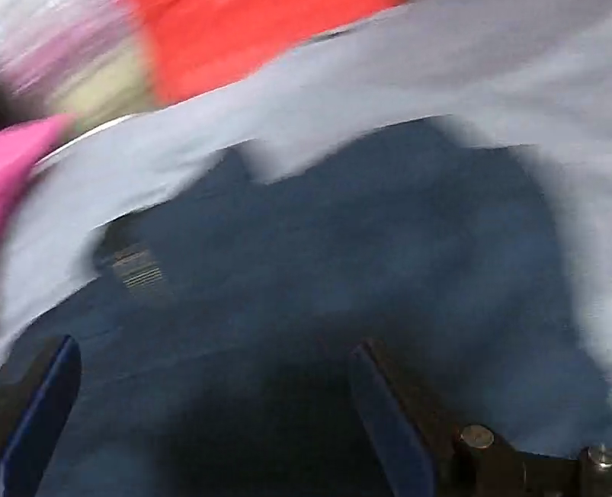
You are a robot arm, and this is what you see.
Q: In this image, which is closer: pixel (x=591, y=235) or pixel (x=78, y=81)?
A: Pixel (x=591, y=235)
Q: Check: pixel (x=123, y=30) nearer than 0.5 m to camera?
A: Nope
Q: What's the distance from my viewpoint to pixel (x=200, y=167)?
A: Around 0.508 m
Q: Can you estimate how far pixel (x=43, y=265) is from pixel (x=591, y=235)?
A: Around 0.555 m
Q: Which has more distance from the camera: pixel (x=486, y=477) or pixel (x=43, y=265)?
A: Pixel (x=43, y=265)
